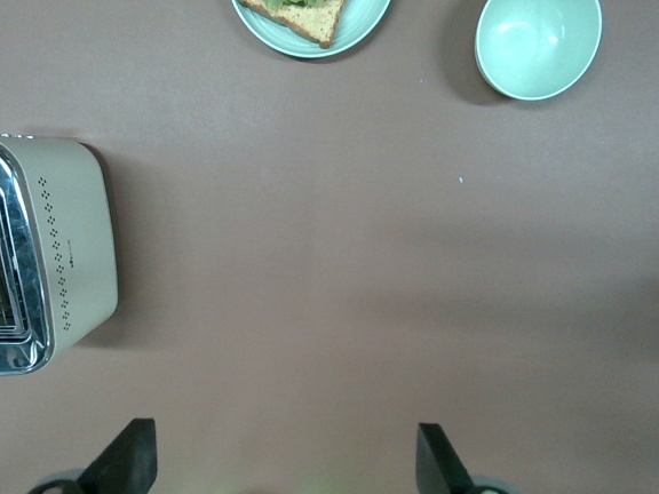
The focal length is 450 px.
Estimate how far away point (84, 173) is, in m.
0.530
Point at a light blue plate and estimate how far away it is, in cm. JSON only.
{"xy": [350, 33], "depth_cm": 52.4}
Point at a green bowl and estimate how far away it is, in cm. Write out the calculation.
Pixel: (536, 46)
Edges: (475, 50), (596, 50)
Apparent span = 596 - 475 = 121 px
Real span ≈ 13.1 cm
Depth = focal length × real span / apparent span = 450 × 13.1 / 121 = 48.7 cm
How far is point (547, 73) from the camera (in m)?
0.521
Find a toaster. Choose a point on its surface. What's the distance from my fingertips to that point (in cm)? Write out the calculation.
Where the fingertips would meet: at (286, 446), depth ≈ 16.4 cm
Toaster: at (30, 251), depth ≈ 43.4 cm
Forward = object depth - fingertip depth = 43.4 - 16.4 = 27.0 cm
Right of the fingertips ≈ -27.1 cm
Down from the fingertips ≈ -9.0 cm
Total distance = √(forward² + right² + down²) = √(27.0² + (-27.1)² + (-9.0)²) = 39.3 cm
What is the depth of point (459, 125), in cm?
55.9
